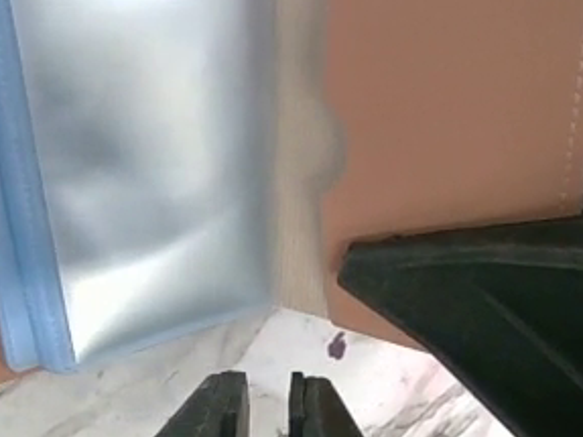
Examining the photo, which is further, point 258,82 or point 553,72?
point 258,82

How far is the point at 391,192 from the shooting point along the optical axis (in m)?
0.180

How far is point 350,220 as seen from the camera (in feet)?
0.623

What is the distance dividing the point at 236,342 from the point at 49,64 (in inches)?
3.89

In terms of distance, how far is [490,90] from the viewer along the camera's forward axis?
158 millimetres

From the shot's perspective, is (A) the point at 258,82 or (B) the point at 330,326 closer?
(A) the point at 258,82

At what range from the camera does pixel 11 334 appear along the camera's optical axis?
0.174 meters

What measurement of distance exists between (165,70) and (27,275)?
5.3 centimetres

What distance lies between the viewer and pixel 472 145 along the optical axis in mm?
165

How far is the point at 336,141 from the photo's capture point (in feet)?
0.604

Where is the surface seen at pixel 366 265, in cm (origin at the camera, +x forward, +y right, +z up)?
(18.5, 1.7, -1.1)

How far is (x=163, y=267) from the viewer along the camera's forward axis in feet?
0.618

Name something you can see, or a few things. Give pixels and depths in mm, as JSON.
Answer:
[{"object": "card holder", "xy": [462, 59], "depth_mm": 159}]

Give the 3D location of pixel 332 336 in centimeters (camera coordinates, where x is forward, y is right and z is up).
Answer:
(25.1, 1.3, -3.8)

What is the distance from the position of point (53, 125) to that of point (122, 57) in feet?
0.065

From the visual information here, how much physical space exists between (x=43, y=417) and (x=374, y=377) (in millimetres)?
118

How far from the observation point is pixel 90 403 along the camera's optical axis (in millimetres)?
200

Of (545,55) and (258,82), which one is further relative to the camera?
(258,82)
